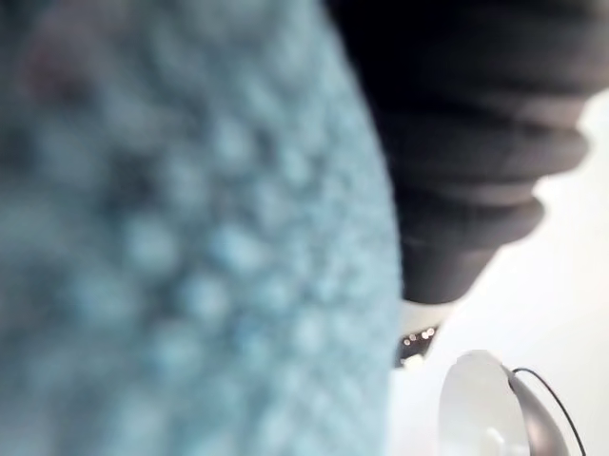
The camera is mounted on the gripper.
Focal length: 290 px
Q1. The point at 245,316 and the point at 123,16: which one is nearer to the camera?
A1. the point at 123,16

Q2. Work out which of the point at 242,337 and the point at 591,358 is closer to the camera.
A2. the point at 242,337

Q3. What's the depth to the point at 124,372? A rough figure will do.
A3. 6 centimetres

Q4. Could you tell me how far apart the point at 250,418 and the point at 242,337 really are? A rough figure will do.
A4. 3 centimetres

Q5. Tell me how far into the scene the point at 250,418 sits, measured from the camera. A rough figure will do.
A5. 8 centimetres

Q6. How far does the camera sit from the point at 232,384? A rough figure will do.
A6. 8 centimetres

Q7. Estimate how far the point at 591,358 lies from the point at 123,16 in the physical scene. A rough figure will do.
A7. 94 centimetres

